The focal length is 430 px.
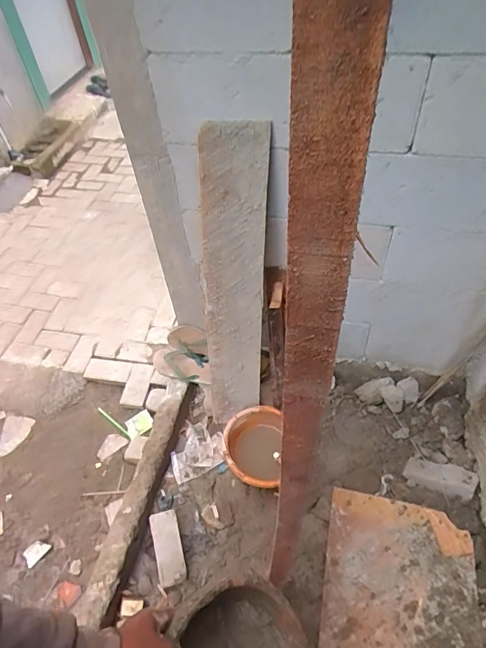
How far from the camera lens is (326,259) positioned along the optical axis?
0.236 meters

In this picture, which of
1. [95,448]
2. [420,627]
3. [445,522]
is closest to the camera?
[420,627]

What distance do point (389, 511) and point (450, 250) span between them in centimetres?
76.8

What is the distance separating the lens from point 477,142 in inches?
37.44

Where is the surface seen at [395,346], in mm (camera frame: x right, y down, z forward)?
(539, 79, 1506)

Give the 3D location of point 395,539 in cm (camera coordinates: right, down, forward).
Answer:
(42.9, 60.5, 119.9)

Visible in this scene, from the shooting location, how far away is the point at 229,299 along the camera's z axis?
49.77 inches

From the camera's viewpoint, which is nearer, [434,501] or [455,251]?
[455,251]

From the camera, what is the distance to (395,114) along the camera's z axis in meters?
0.930

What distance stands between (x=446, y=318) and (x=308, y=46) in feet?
4.500

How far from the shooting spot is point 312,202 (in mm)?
208

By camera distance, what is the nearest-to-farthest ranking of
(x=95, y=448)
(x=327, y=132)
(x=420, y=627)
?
(x=327, y=132) < (x=420, y=627) < (x=95, y=448)

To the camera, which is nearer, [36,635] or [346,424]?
[36,635]

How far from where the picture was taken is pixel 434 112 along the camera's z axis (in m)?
0.927

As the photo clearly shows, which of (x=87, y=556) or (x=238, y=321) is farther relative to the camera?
(x=87, y=556)

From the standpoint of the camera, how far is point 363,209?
1.117 metres

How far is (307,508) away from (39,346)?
142.4 centimetres

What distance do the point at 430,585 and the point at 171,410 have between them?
92.8cm

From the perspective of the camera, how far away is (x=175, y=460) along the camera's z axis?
149.0cm

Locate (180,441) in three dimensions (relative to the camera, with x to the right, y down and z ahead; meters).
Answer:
(-0.223, 0.420, 1.530)

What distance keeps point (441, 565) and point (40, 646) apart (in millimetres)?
1119

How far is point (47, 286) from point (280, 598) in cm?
197.9

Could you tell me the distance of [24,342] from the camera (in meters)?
2.016
